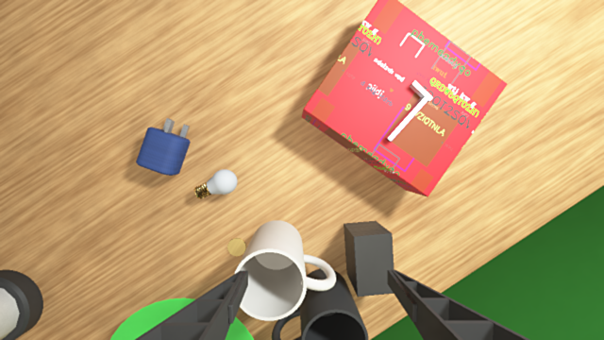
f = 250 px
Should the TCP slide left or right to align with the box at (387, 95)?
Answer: Right
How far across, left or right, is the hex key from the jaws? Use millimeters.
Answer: 108 mm right
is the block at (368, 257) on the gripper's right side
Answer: Yes
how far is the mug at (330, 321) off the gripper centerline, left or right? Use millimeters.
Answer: 29 mm right
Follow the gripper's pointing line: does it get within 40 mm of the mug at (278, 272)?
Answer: No
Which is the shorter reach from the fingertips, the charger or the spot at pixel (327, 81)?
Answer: The spot at pixel (327, 81)
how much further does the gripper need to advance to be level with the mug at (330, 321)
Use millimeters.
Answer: 166 mm
